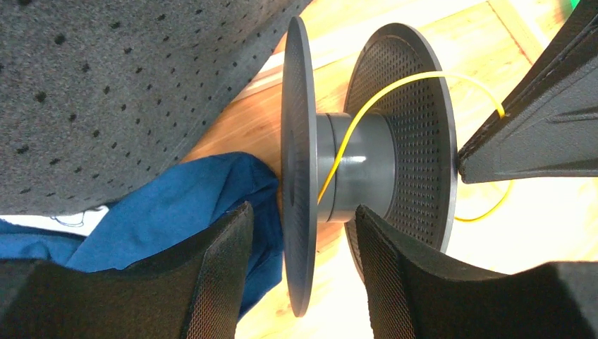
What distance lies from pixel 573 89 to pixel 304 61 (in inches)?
4.00

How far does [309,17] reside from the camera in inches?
14.79

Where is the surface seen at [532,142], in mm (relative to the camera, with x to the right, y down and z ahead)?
(87, -11, 114)

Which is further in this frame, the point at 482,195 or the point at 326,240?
the point at 482,195

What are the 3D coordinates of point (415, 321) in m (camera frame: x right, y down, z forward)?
(0.025, 0.034, 0.069)

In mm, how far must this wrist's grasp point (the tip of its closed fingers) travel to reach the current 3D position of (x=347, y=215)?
59

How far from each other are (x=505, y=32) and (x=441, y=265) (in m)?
0.469

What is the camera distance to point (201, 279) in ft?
0.255

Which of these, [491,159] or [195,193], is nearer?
[491,159]

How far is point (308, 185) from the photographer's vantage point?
133 millimetres

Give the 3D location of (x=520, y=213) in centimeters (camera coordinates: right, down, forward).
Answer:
(25.2, 4.8, 35.0)

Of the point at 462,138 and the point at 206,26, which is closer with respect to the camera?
the point at 206,26

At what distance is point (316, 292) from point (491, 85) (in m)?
0.337

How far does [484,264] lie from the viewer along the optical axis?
330 mm

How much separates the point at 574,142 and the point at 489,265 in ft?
0.876

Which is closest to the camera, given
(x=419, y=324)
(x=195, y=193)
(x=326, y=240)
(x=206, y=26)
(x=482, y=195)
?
(x=419, y=324)

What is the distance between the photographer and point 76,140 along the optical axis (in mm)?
141

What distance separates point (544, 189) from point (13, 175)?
0.473m

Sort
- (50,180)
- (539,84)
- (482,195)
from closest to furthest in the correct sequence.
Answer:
(539,84) < (50,180) < (482,195)

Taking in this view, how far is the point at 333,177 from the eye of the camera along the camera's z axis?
7.28 inches

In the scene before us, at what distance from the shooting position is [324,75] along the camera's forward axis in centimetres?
35.9

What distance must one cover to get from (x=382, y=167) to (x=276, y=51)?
20.0 centimetres

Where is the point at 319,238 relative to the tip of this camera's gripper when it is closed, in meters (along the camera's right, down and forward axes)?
(0.017, 0.049, 0.165)

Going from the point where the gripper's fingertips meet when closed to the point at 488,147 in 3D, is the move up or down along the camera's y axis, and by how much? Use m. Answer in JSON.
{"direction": "up", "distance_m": 0.028}

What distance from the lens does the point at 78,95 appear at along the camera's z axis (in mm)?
128

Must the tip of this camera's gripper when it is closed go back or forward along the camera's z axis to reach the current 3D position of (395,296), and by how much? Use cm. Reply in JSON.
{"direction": "back", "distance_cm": 6.5}

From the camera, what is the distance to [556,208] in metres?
0.358
